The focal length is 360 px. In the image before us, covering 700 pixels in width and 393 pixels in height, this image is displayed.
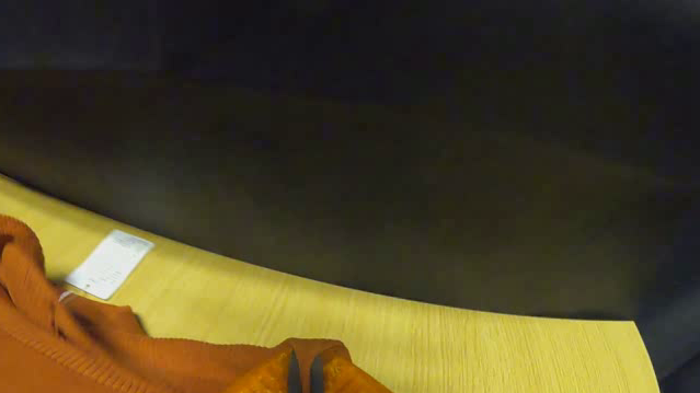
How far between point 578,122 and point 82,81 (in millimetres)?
276

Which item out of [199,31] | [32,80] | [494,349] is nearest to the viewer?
[199,31]

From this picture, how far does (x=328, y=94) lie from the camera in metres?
0.15

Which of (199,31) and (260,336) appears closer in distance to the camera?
(199,31)

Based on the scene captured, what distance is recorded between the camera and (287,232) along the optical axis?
0.23 metres

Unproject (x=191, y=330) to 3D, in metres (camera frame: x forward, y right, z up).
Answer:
(0.207, -0.106, -0.105)

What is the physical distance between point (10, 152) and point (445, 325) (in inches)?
17.30

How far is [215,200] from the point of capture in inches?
8.47

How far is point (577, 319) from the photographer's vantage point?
27.9cm

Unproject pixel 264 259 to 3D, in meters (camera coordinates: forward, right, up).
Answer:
(0.260, -0.065, -0.056)

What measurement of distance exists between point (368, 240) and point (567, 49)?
0.17 metres

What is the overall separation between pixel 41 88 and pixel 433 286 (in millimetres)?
330

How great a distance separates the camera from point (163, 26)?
0.13 metres

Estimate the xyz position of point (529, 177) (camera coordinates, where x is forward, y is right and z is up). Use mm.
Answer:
(172, 97, 11)

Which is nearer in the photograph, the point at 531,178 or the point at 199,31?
the point at 199,31

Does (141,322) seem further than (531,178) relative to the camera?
Yes

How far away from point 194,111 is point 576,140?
200 mm

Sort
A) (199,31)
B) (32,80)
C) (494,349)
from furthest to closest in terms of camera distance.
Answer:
(494,349) → (32,80) → (199,31)

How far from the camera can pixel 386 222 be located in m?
0.21

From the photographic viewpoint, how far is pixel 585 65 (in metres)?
0.12

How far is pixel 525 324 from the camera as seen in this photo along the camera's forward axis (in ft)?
0.89

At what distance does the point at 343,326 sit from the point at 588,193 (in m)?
0.19

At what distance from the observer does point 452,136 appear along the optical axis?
0.16 m
